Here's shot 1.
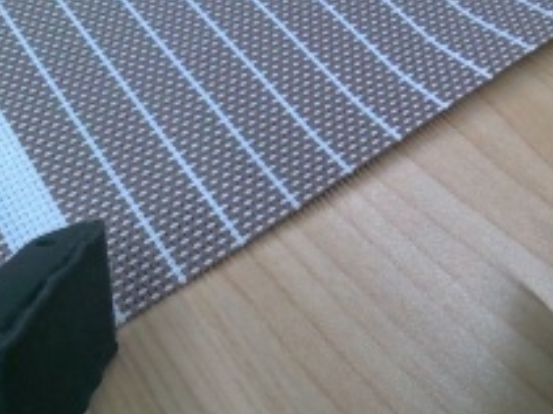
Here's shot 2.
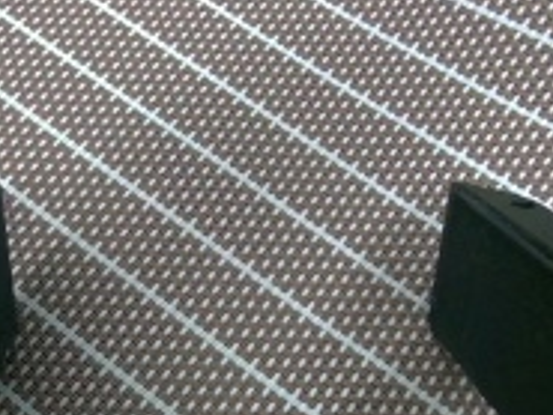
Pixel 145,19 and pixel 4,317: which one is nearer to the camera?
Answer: pixel 4,317
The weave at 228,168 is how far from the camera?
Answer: approx. 0.113 m
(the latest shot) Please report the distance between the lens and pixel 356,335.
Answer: approx. 0.106 m
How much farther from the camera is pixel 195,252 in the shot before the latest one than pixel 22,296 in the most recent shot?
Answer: 0.025 m
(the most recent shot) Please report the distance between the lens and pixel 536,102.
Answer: approx. 0.124 m
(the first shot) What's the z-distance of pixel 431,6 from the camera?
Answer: approx. 0.152 m
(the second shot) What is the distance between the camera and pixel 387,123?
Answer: approx. 0.120 m
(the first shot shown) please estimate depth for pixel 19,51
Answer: approx. 0.149 m
